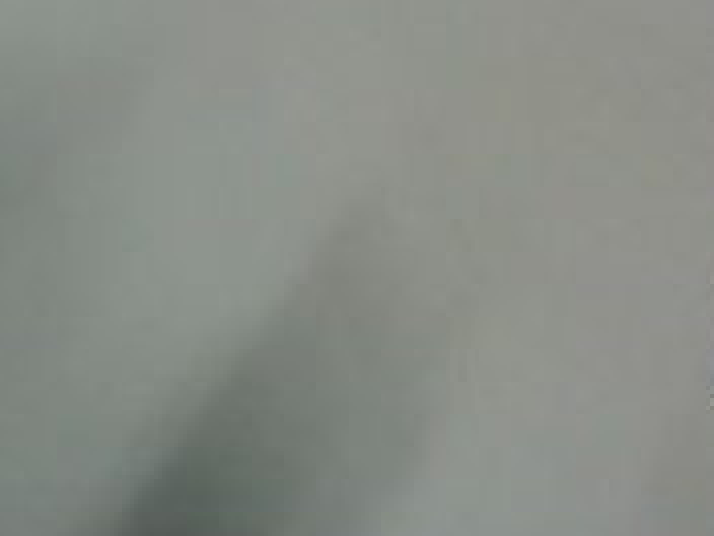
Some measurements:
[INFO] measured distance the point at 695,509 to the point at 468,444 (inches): 1.9
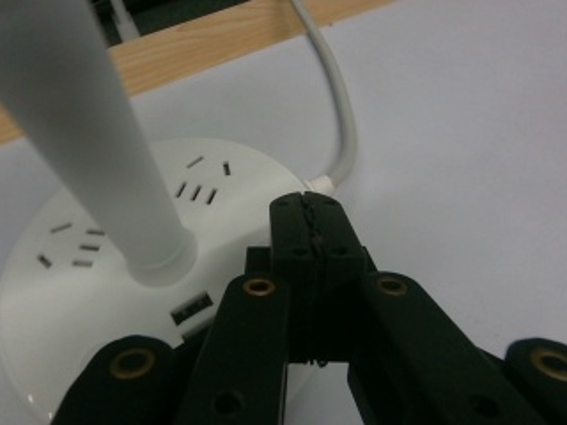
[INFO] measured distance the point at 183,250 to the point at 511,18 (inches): 10.2
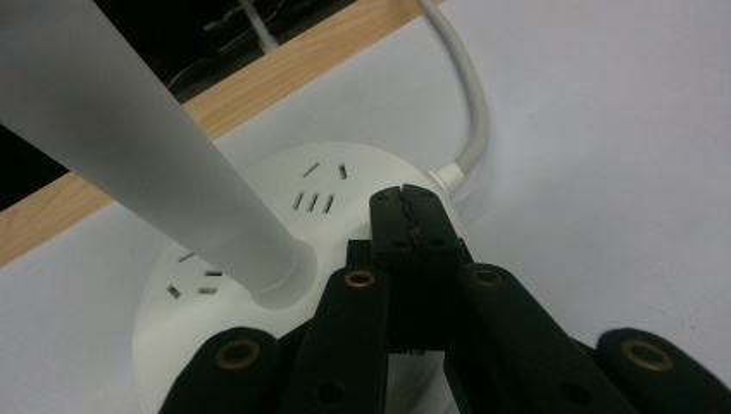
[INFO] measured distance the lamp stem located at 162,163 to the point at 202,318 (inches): 2.7
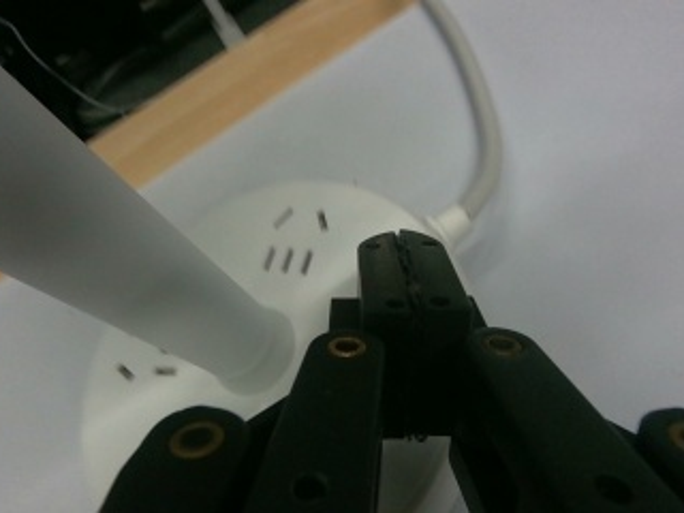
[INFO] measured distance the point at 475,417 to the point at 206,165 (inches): 7.3
